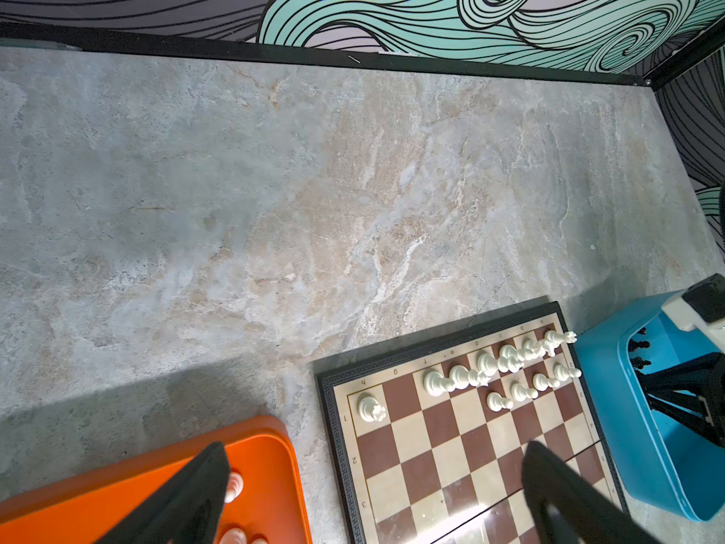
### What is the true 3D distance from the board at pixel (441, 470) to the point at (243, 118)? Roughly is fine.
35 cm

### How far does the point at (265, 319) lie from the point of view of this shot? Roughly is fine.
26 cm

### the camera and the orange tray at pixel (271, 452) less than 10 cm apart?
no

### Which one is closer up, the point at (487, 306) or the board at pixel (441, 470)?
the board at pixel (441, 470)

